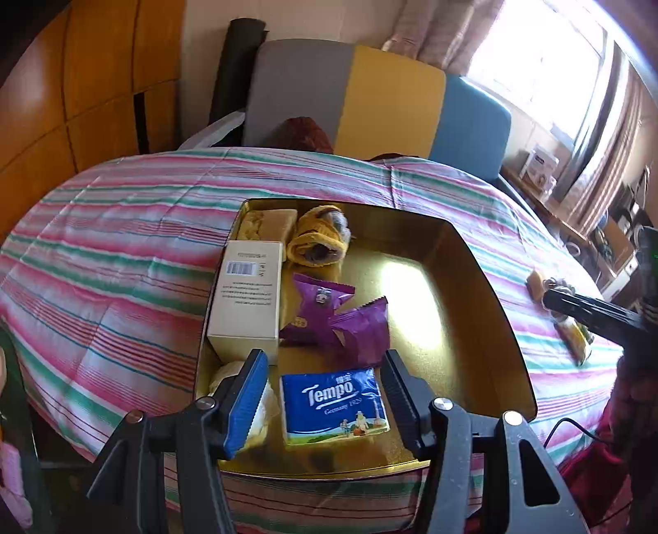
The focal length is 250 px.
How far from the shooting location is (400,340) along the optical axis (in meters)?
0.244

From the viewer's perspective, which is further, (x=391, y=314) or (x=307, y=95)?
(x=307, y=95)

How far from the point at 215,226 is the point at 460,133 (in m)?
1.012

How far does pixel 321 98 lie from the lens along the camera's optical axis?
760 mm

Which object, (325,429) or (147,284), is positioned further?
(147,284)

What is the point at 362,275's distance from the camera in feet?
0.960

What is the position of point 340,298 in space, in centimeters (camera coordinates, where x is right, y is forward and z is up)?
(1.4, 21.6, -1.0)

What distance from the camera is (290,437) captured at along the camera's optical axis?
146 mm

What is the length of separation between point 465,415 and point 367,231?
285mm

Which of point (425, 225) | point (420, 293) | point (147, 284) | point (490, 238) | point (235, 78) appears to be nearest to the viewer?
point (147, 284)

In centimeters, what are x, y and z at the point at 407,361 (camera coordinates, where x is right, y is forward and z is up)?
(8.2, 22.9, -7.3)

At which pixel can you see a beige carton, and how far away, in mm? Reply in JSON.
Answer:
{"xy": [247, 300], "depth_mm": 181}

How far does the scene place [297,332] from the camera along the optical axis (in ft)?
0.686

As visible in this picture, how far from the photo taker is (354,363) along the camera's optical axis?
0.629 ft

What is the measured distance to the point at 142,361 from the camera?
18.2cm

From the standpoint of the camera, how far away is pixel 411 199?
0.448m

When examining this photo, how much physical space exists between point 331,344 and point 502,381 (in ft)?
0.611

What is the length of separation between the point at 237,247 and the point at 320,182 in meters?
0.263
